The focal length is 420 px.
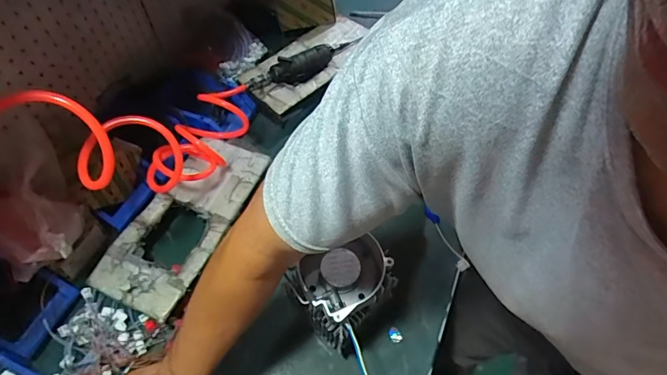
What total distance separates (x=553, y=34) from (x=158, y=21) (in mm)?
917

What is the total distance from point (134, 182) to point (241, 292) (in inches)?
18.39

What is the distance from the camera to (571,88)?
0.19m

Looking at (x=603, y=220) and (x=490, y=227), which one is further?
(x=490, y=227)

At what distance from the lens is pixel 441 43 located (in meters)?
0.21

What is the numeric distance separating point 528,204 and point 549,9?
0.12 m

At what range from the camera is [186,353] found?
458 millimetres

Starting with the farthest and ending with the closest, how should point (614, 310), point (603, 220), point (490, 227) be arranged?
point (490, 227) → point (614, 310) → point (603, 220)

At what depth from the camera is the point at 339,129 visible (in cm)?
26.5

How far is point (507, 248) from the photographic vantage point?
0.31m

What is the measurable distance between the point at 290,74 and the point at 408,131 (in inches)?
28.29

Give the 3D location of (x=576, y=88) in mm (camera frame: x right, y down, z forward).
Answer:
(112, -45, 193)

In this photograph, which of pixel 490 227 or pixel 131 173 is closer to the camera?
pixel 490 227

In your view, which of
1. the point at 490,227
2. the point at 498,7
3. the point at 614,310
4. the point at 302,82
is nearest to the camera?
the point at 498,7

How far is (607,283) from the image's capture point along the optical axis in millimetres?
238

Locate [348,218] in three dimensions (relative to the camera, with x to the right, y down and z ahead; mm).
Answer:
(11, 23, 315)

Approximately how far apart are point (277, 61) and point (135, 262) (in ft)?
1.61

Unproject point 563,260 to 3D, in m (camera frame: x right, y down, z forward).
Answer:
(0.153, 0.049, 0.279)

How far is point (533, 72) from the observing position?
0.624 feet

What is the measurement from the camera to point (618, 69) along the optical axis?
0.579 ft

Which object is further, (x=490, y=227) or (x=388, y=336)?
(x=388, y=336)

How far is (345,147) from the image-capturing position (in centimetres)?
27.3

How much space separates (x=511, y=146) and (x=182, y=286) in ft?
1.90
